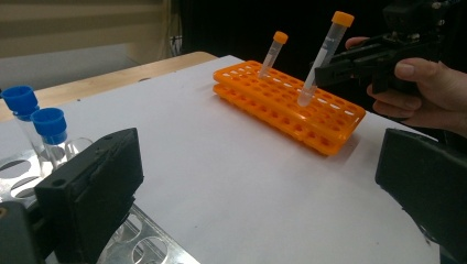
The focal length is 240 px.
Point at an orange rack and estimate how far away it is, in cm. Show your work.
Position in the image: (286, 101)
Opposite edges: (219, 70), (350, 135)
Apparent size = √((350 - 219)² + (135 - 70)²) = 146 px
Real size ≈ 24.2 cm
Distance from the camera = focal length × real size / apparent size = 240 × 24.2 / 146 = 39.8 cm
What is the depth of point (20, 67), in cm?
168.9
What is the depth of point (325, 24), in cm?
100.6
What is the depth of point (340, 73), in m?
0.276
